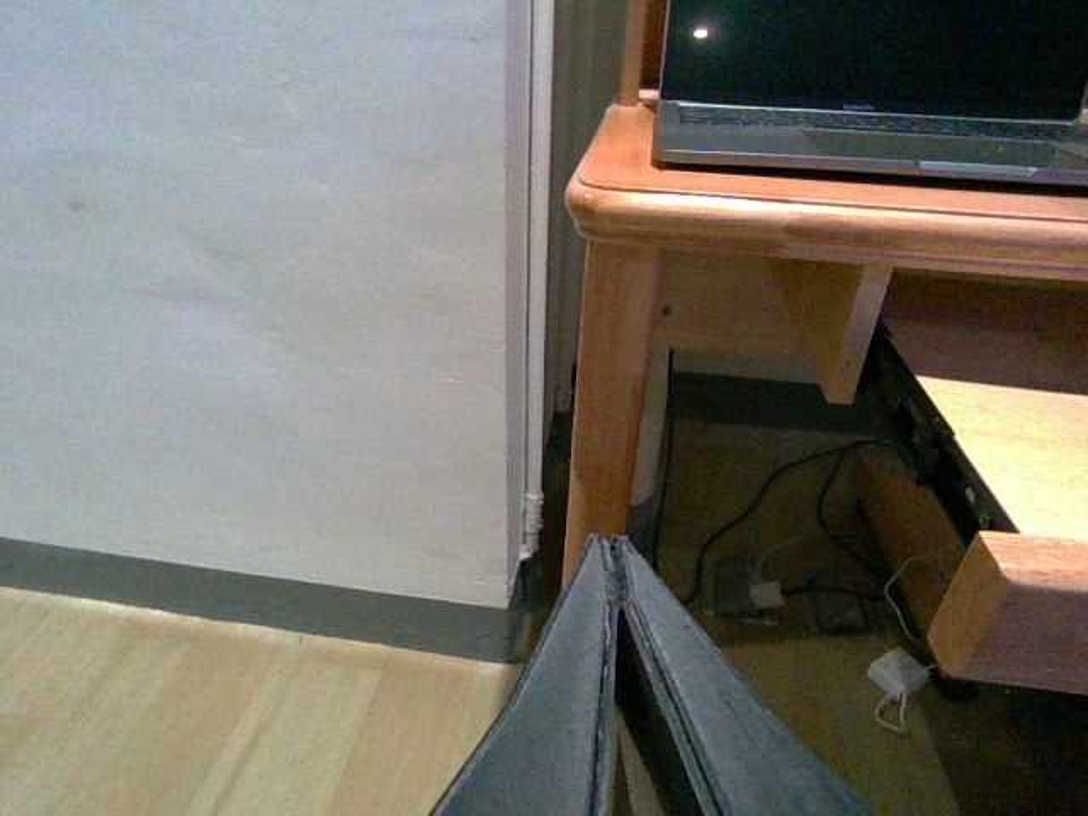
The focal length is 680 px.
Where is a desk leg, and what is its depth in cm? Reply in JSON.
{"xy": [621, 272], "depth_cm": 34.5}
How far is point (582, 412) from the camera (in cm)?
39.4
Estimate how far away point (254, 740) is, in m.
0.90
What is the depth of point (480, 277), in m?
0.68
